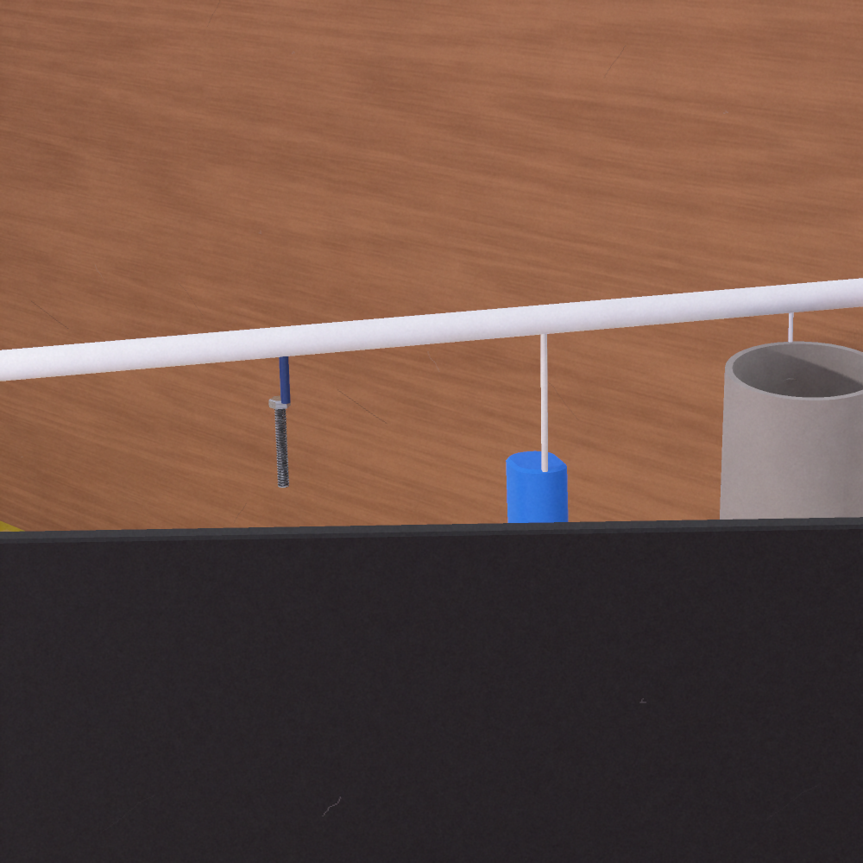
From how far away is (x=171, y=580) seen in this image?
2.116 ft

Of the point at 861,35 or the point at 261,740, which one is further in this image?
the point at 861,35

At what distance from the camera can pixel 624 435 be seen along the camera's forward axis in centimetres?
134.9

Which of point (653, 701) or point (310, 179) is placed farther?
point (310, 179)

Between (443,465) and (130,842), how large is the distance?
2.671 feet

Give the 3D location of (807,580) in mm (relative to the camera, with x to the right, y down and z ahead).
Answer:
(107, 42, 643)

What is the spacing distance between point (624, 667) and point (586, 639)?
0.047 feet

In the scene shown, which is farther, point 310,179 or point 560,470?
point 310,179

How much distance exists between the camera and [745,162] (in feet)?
4.053

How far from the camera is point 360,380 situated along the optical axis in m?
1.514

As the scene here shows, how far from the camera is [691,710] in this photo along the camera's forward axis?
25.81 inches

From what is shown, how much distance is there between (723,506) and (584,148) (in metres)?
0.413

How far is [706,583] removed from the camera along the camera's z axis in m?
0.643

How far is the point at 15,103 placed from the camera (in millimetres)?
1735

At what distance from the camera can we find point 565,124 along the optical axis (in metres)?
1.325

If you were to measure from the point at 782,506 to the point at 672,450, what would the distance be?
0.395 metres

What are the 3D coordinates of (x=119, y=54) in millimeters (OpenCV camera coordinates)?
(-224, -271, 1624)

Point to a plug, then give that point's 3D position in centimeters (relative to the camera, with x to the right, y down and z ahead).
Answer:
(536, 488), at (4.5, 2.4, 96.0)
